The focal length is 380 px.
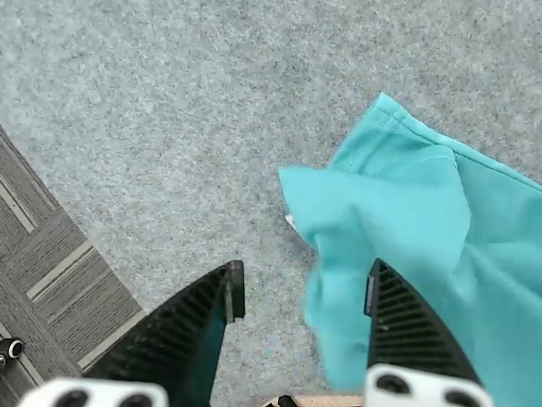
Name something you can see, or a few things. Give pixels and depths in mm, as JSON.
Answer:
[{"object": "floor", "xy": [42, 270], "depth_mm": 894}]

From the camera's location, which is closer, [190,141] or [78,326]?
[190,141]

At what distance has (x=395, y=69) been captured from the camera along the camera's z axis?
0.735 ft

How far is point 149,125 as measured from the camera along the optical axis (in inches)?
9.91

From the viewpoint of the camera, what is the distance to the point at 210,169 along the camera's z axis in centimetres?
24.5

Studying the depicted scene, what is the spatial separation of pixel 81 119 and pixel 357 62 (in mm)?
184

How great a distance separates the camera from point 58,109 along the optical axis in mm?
265

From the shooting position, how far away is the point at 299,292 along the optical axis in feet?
0.814

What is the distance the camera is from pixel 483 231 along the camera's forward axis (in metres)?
0.225

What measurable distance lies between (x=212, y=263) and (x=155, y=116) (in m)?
0.102

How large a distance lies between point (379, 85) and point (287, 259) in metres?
0.119

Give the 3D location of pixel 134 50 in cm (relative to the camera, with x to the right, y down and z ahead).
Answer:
(-8.2, -9.6, 25.0)

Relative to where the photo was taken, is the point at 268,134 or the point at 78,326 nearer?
the point at 268,134

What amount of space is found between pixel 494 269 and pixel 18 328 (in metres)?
1.027

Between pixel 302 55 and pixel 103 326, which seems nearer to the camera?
pixel 302 55

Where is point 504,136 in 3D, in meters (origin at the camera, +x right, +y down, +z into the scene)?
(0.137, -0.036, 0.219)

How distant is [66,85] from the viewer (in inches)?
10.34

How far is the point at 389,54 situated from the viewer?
0.736ft
